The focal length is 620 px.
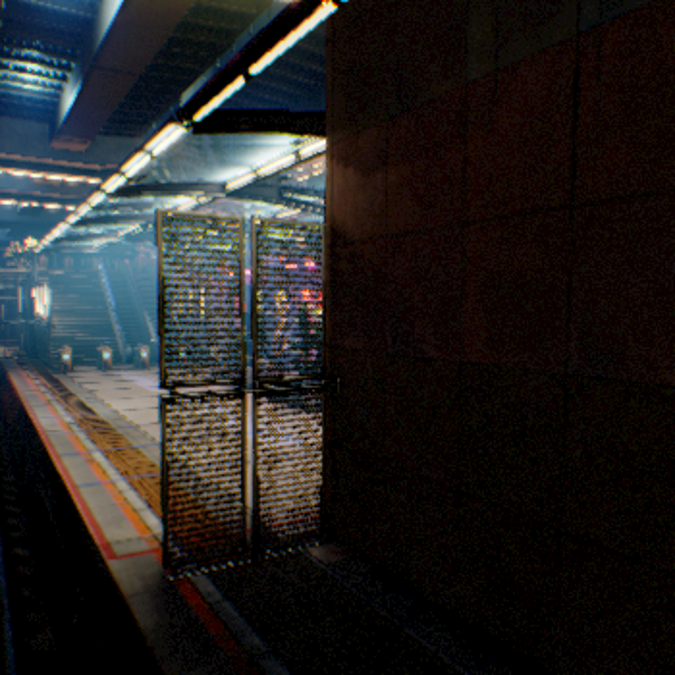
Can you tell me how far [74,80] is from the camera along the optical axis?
32352 millimetres

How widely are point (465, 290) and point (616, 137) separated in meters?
2.23

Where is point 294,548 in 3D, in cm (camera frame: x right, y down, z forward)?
(-61, 315, 914)

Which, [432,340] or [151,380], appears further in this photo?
[151,380]

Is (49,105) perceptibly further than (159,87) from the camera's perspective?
Yes

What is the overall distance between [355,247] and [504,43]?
3.40 m

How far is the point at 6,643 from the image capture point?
8.41 metres

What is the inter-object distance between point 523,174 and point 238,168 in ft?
143

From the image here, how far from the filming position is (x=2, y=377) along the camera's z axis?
39915 millimetres

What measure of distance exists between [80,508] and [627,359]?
391 inches

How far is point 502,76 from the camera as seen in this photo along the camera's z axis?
20.5 ft

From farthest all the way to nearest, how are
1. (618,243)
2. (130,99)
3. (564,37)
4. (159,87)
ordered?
(130,99) → (159,87) → (564,37) → (618,243)

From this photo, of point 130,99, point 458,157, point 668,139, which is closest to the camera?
point 668,139

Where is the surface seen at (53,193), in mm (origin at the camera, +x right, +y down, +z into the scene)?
(-23989, -12153, 55253)

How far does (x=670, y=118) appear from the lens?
466 centimetres

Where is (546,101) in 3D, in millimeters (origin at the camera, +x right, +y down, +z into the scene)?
(1978, -2202, 5733)

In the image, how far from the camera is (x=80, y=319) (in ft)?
140

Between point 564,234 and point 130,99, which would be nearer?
point 564,234

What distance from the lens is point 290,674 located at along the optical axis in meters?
6.03

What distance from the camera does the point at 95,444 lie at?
653 inches

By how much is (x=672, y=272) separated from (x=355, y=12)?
20.1 feet

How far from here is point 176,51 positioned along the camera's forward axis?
29404mm

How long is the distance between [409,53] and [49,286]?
3344 centimetres
